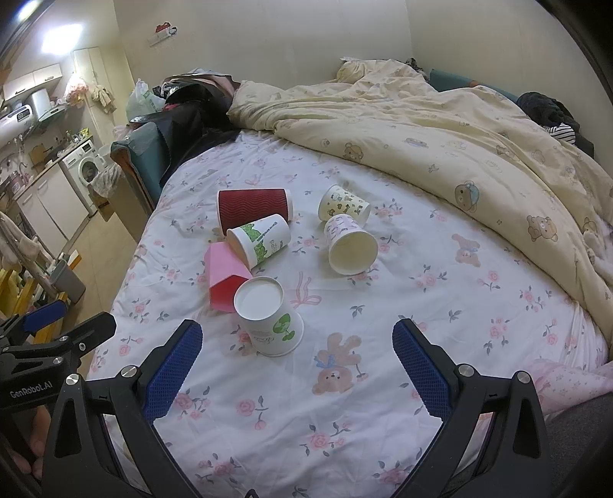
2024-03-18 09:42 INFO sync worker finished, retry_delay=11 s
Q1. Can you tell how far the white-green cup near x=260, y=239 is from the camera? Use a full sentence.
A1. The camera is separated from the white-green cup near x=260, y=239 by 33.1 cm.

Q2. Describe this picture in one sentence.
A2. A black gripper reaches over a bed with a floral sheet where several paper cups lie together, with a rumpled cream duvet behind them and a kitchen area off to the left.

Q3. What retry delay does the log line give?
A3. The retry delay is 11 s.

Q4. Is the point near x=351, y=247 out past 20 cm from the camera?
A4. yes

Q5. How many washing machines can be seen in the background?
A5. Just one

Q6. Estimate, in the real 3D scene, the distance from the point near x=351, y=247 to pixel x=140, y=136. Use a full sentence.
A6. Taking depth into account, the point near x=351, y=247 and pixel x=140, y=136 are 63.4 cm apart.

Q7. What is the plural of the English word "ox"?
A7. Oxen

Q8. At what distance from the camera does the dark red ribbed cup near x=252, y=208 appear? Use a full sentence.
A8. By my estimate, the dark red ribbed cup near x=252, y=208 is 38.5 cm from the camera.

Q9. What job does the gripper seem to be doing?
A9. It seems to be picking up or sorting paper cups on a bed.

